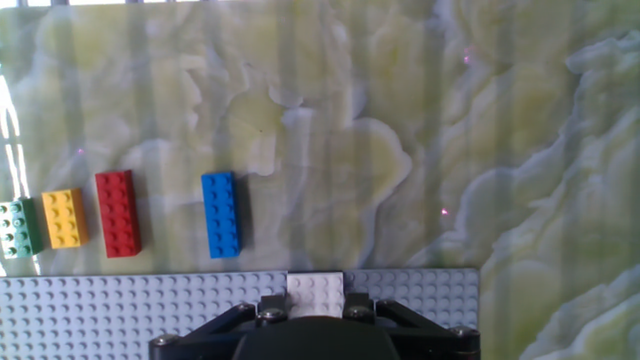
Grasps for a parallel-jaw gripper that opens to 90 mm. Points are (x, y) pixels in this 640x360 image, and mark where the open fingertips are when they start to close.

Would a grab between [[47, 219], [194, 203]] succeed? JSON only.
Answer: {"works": false, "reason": "blocked"}

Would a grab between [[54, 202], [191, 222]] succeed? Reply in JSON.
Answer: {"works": false, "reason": "blocked"}

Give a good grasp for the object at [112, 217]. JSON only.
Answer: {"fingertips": [[108, 151], [131, 272]]}

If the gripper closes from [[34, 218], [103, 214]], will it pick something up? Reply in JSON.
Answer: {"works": false, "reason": "blocked"}

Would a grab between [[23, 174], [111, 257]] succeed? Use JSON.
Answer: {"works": false, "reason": "blocked"}

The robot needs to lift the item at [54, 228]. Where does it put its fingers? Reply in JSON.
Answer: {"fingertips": [[41, 155], [92, 275]]}

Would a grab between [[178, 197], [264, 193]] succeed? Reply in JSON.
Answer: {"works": true}

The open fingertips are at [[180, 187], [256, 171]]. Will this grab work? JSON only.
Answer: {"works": true}

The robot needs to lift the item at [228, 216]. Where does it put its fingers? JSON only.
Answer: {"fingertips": [[188, 217], [257, 211]]}

